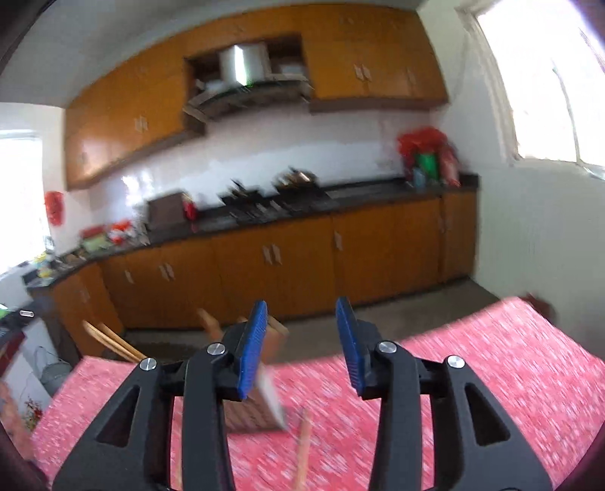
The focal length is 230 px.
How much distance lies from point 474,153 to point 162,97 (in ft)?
7.92

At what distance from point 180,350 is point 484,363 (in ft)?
5.78

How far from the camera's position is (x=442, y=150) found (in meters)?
1.50

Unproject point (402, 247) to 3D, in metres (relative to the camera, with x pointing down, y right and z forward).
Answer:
(0.016, 0.682, 1.477)

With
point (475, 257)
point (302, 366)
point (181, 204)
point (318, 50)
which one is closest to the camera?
point (302, 366)

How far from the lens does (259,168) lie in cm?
185.6

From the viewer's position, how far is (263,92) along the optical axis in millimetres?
1339

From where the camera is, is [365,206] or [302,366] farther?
[365,206]

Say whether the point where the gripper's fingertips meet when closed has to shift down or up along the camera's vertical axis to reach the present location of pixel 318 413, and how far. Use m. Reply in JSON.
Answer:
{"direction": "down", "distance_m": 0.233}

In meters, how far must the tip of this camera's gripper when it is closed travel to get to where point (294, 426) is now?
0.29

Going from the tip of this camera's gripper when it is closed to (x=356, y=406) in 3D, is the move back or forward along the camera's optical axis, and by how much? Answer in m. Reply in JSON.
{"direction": "forward", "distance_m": 0.174}

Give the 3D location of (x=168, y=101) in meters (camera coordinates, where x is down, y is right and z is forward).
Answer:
(-1.092, -1.012, 1.301)

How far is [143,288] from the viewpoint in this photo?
1492 mm

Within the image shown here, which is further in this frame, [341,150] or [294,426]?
[341,150]

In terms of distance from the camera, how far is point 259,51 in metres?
1.29

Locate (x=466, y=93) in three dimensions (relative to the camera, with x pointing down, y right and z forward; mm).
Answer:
(-1140, 1229, 1134)

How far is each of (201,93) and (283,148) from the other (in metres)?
0.92

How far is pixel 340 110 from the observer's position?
1713mm

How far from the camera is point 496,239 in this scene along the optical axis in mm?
1245

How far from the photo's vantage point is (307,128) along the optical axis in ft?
5.84

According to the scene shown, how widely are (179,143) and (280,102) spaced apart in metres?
0.93

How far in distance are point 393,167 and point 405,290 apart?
107.0cm

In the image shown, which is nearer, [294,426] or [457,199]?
[294,426]

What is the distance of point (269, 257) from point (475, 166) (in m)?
1.67

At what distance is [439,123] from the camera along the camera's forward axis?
1.62 metres

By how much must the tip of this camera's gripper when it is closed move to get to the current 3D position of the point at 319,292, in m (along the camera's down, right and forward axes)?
(0.279, 0.116, 1.417)

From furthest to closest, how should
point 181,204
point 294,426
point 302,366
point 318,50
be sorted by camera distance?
point 181,204 → point 318,50 → point 302,366 → point 294,426
